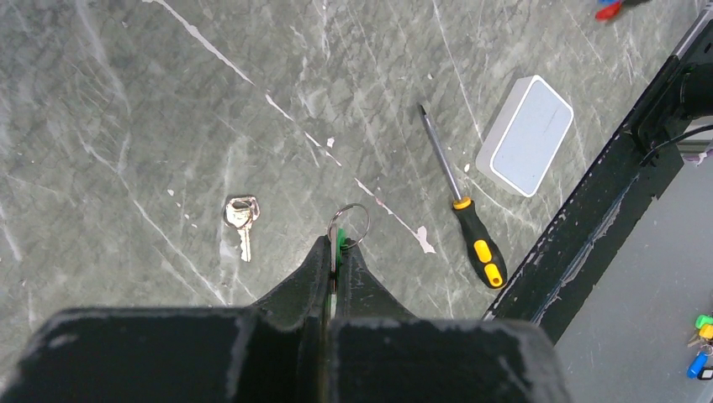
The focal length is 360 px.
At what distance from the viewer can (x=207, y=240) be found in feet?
0.918

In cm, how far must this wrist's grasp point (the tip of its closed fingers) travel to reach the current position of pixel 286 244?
16.3

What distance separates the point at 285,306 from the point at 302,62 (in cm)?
24.7

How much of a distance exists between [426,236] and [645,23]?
0.368 metres

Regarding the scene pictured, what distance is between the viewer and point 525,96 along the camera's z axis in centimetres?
34.4

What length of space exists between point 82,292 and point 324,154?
20.3cm

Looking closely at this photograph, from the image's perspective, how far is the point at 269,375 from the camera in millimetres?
43

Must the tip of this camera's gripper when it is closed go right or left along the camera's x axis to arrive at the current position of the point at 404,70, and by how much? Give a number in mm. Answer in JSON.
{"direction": "right", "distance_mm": 49}

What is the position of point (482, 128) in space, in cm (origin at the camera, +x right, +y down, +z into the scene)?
(12.5, -7.5, 35.7)

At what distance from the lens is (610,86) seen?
414 mm

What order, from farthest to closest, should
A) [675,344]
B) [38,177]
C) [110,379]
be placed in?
[675,344]
[38,177]
[110,379]

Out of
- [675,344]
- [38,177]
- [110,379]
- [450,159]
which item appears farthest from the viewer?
[675,344]

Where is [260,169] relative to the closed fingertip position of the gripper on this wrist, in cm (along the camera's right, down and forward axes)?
(-6.9, -4.5, 13.7)

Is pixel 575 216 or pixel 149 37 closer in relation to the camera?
pixel 149 37

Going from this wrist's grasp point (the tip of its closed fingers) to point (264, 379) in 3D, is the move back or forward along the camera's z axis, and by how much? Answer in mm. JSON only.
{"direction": "back", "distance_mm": 109}

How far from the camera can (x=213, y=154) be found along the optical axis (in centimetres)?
27.2

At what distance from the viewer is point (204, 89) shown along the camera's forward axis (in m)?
0.263

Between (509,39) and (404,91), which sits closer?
(404,91)

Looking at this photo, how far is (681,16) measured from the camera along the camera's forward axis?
1.439ft

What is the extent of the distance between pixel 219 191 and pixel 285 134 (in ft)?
0.223

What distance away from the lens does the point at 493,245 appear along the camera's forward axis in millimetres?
355

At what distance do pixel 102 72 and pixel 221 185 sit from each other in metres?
0.106

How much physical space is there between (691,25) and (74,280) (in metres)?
0.704

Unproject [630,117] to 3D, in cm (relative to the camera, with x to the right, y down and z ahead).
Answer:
(33.1, -10.5, 43.3)

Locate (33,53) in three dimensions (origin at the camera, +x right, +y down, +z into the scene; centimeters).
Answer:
(-20.2, -9.4, 22.5)

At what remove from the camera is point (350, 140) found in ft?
1.015
